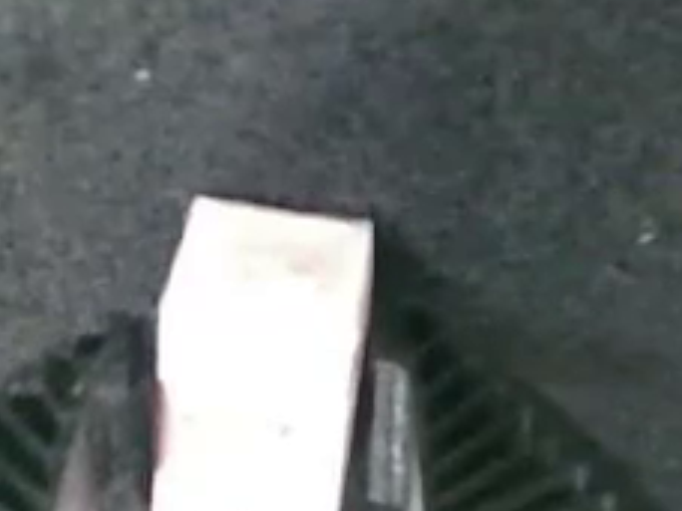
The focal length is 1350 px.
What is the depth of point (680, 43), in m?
0.102
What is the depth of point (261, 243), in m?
0.114
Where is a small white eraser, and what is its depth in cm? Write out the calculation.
Pixel: (252, 494)
Endpoints: (157, 466), (341, 489)
Size in the image = sqrt((341 - 157)**2 + (489 - 466)**2) = 185 px
Real size ~ 1.7 cm
Depth = focal length * real size / size in the image = 1350 * 1.7 / 185 = 12.4 cm
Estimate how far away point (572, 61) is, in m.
0.104
